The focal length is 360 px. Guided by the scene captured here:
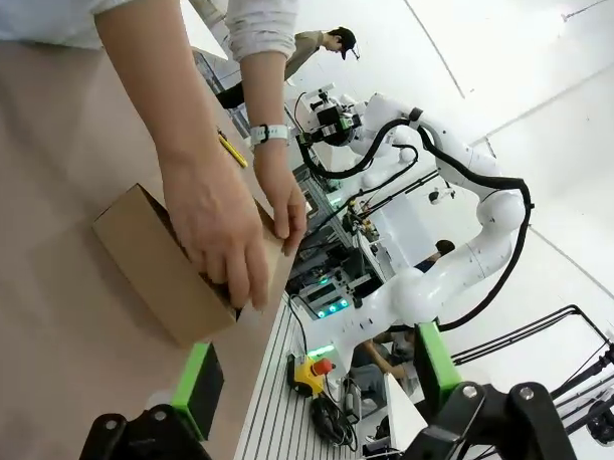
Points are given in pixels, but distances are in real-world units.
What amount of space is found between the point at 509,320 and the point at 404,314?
8.141 feet

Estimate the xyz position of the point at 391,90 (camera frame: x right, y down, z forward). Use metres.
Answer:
(0.916, -1.519, 3.707)

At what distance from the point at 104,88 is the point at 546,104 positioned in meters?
4.48

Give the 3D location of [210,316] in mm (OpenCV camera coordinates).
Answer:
(-105, 94, 378)

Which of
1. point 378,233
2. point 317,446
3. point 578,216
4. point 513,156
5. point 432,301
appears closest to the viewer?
point 317,446

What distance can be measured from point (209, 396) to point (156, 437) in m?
0.03

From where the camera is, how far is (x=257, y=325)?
587mm

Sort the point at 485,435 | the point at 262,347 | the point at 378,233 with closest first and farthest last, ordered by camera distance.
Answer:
the point at 485,435
the point at 262,347
the point at 378,233

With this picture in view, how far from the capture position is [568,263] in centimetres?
283.8

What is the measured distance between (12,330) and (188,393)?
0.22 metres

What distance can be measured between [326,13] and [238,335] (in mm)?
3847

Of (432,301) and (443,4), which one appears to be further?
(443,4)

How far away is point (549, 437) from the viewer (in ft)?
0.23

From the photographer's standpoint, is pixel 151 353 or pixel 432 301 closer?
pixel 151 353

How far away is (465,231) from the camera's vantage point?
3.87m

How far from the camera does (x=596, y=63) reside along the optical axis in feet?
10.09

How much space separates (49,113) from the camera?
35.4 centimetres

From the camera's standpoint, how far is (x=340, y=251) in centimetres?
278.7

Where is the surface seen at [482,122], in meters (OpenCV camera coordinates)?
(1.987, -1.231, 3.679)

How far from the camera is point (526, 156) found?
3716 millimetres

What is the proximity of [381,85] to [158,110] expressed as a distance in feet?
12.52

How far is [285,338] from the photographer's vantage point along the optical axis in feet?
3.08

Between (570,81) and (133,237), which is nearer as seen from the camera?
(133,237)
